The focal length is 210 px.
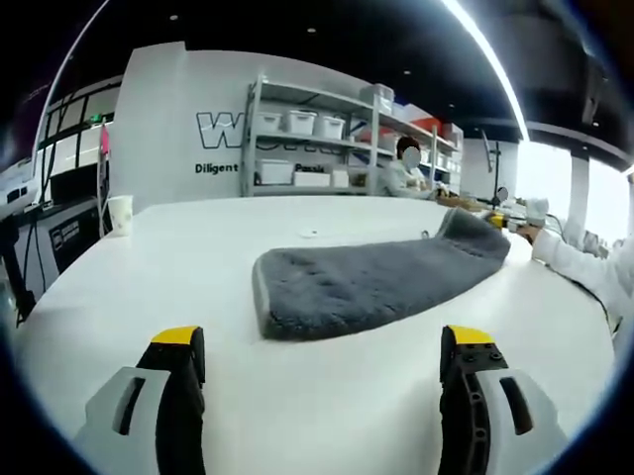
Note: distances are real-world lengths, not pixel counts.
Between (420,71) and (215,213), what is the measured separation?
11.873 ft

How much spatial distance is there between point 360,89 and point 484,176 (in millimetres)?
4295

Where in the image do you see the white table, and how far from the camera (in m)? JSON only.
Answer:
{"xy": [198, 277], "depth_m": 0.209}

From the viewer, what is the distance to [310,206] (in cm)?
73.9

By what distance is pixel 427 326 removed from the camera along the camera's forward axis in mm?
154

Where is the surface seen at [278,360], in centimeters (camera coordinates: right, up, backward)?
(-2.8, -8.0, -11.8)

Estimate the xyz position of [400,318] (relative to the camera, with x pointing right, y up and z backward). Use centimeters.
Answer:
(6.9, -7.0, -16.4)

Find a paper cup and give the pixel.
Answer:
(120, 213)

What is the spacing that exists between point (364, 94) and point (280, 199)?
2.712 m

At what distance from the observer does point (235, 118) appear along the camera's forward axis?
2.092 m

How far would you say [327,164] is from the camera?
9.598 ft

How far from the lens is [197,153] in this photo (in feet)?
6.563

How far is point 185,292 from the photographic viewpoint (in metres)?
0.177

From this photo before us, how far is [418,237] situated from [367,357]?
1.195 ft

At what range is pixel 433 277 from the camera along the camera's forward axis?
23.4 cm

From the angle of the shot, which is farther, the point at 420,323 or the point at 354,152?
the point at 354,152

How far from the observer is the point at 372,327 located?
0.154 metres

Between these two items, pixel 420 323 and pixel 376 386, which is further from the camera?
pixel 420 323

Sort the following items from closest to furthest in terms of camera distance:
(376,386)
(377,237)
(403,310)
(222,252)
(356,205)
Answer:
(376,386) → (403,310) → (222,252) → (377,237) → (356,205)

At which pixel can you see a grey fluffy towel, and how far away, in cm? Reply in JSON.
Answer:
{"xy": [367, 282], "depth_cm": 21.5}
